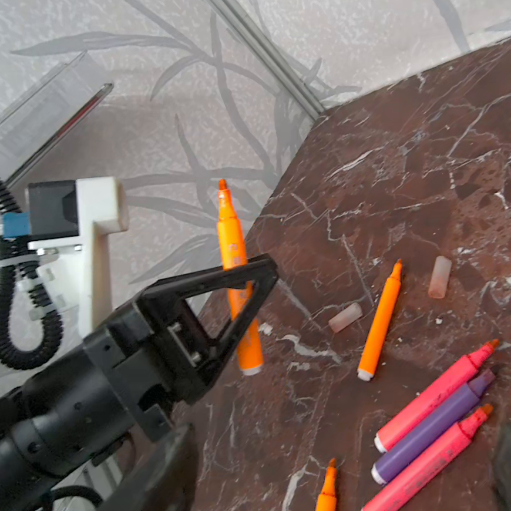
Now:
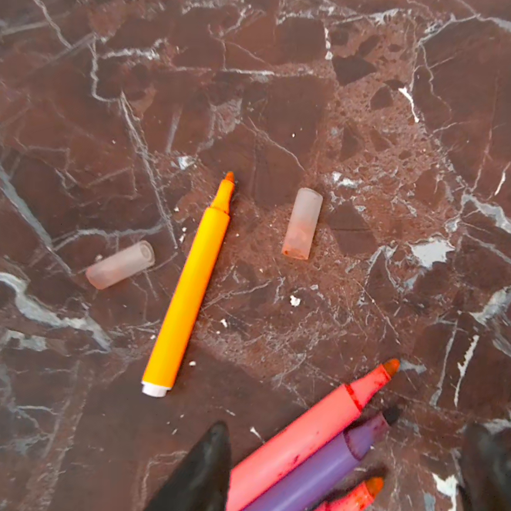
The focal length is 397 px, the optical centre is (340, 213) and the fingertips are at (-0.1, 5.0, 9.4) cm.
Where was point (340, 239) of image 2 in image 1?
[463, 283]
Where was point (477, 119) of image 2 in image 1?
out of view
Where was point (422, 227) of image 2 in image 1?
out of view
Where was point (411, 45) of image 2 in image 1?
[501, 168]
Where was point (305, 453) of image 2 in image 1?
[444, 394]
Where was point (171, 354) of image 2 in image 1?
[372, 355]
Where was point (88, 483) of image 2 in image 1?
[332, 432]
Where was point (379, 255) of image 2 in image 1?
[487, 287]
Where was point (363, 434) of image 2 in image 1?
[479, 381]
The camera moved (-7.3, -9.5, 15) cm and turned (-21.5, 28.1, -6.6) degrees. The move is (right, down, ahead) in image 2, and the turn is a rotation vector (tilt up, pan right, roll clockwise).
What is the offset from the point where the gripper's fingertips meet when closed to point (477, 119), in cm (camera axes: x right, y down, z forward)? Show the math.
Same point in image 1: out of view, so can't triangulate
Estimated depth: about 23.4 cm
Right of the camera: about 8.1 cm
Down from the camera: about -5.2 cm
From the fingertips = (right, down, depth) - fingertips = (8.1, -5.2, 23.4) - (-0.1, 5.0, 9.4) = (8.2, -10.2, 14.0) cm
Would closing now pinch that exact spot? no
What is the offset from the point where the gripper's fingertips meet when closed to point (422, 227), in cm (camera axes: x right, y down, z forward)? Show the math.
Same point in image 1: out of view, so can't triangulate
Estimated depth: about 21.7 cm
Right of the camera = (x - centre x) * depth / focal length = (422 - 340) * 21.7 / 397 = 4.5 cm
Down from the camera = (y - centre y) * depth / focal length = (227 - 213) * 21.7 / 397 = 0.8 cm
From the fingertips = (right, down, depth) - fingertips = (4.5, 0.8, 21.7) - (-0.1, 5.0, 9.4) = (4.6, -4.2, 12.3) cm
Would closing now pinch that exact spot? no
